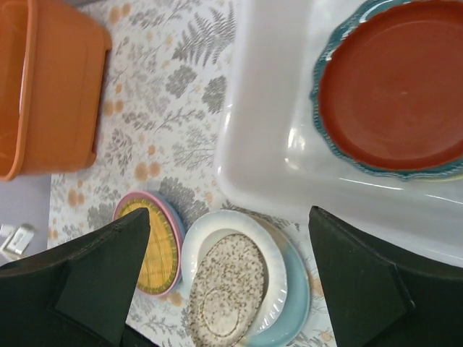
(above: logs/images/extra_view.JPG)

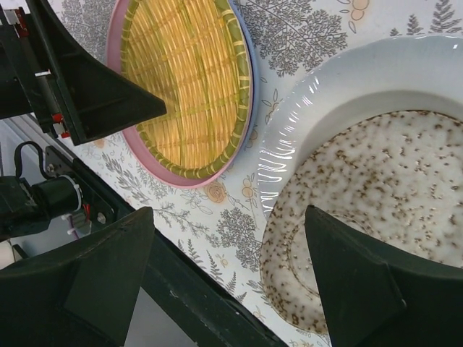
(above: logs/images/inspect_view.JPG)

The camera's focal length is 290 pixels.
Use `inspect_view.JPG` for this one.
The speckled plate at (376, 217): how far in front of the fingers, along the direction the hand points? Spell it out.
two centimetres
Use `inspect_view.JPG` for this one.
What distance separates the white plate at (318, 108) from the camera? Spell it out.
nineteen centimetres
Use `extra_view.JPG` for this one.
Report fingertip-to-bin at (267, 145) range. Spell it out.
twenty-three centimetres
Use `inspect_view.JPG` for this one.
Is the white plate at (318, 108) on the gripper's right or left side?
right
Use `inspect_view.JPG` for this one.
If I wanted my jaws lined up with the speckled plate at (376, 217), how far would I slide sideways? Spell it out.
right by ten centimetres
